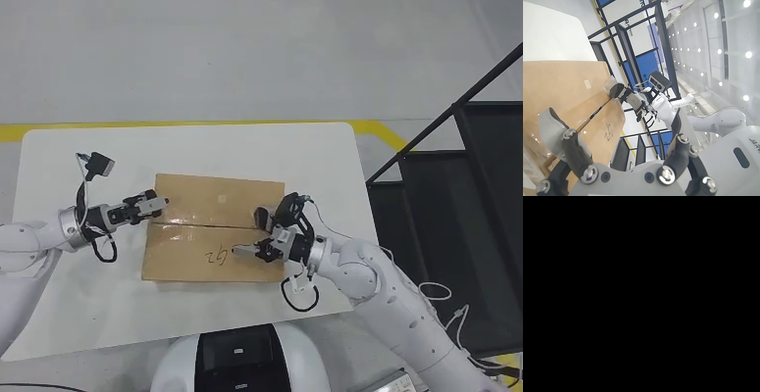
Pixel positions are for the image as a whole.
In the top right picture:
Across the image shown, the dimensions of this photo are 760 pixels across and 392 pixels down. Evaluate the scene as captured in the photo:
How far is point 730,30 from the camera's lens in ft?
12.381

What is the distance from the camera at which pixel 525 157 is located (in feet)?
0.281

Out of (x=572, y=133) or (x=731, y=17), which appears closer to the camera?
(x=572, y=133)

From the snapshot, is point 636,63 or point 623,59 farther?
point 623,59

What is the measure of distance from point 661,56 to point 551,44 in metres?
2.947

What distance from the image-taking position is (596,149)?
19.2cm

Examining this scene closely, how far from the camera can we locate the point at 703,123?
582 millimetres

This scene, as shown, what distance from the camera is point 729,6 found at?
3.423 m

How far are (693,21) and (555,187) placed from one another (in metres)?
6.251

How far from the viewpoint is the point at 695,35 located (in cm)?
496.1

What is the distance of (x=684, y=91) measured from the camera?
19.334 feet

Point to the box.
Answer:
[550, 81]

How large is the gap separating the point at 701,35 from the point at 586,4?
462.8 cm

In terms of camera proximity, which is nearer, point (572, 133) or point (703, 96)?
point (572, 133)

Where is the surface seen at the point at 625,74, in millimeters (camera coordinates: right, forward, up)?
(-478, 3128, 707)

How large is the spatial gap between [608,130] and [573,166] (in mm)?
212

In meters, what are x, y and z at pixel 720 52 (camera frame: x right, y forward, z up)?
(3.124, 4.376, 1.805)

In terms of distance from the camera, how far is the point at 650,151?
3.127 m
